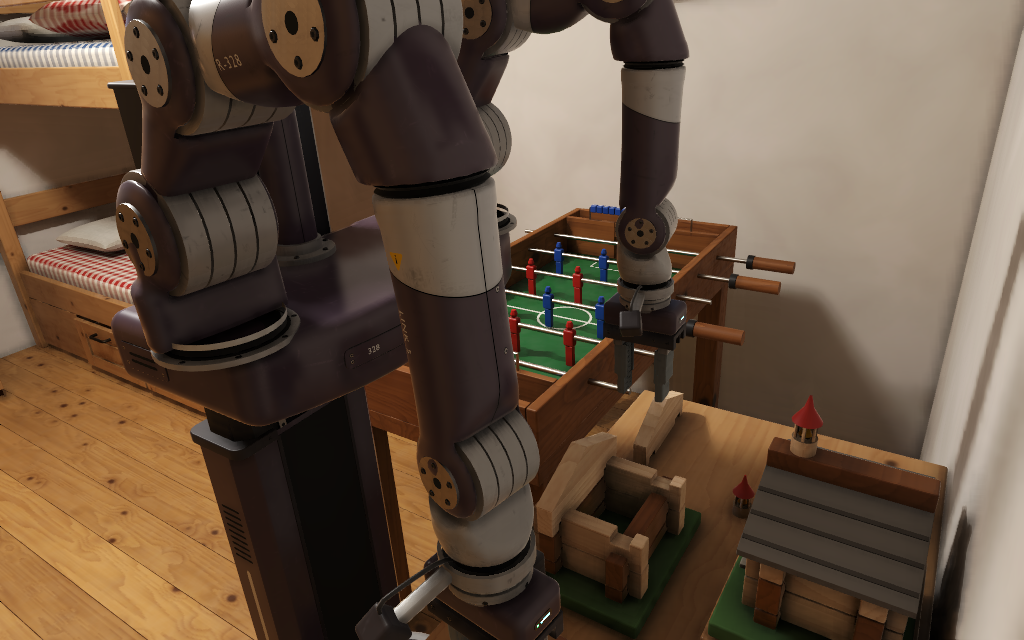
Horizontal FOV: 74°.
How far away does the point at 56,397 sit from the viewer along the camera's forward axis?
9.434 feet

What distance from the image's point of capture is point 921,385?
6.760 feet

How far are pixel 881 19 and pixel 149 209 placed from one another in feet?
6.245

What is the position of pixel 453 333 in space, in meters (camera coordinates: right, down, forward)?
(-0.033, 0.008, 0.377)

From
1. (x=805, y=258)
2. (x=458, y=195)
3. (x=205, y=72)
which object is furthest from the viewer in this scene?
(x=805, y=258)

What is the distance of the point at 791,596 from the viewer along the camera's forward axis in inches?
23.78

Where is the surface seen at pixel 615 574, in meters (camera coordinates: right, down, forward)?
(0.107, 0.262, 0.695)

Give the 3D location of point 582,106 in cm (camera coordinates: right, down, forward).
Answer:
(24.3, -73.6, 232.4)

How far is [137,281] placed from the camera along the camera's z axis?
0.568 m

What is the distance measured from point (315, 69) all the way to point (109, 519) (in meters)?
2.273

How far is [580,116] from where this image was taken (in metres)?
2.342

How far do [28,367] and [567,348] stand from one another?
2.937 m

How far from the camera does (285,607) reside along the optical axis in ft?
3.219

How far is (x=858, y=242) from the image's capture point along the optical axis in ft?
6.579

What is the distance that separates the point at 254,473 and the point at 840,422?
77.99 inches

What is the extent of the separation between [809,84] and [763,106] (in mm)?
136

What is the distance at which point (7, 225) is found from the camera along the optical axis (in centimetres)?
310.8

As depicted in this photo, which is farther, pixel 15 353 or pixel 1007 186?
pixel 15 353

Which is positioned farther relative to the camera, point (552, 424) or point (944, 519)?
point (552, 424)

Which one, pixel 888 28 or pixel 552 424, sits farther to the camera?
pixel 888 28

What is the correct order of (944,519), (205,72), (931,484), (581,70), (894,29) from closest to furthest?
(205,72) → (931,484) → (944,519) → (894,29) → (581,70)

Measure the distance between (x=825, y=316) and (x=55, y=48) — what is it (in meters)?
2.750

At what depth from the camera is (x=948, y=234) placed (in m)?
1.871
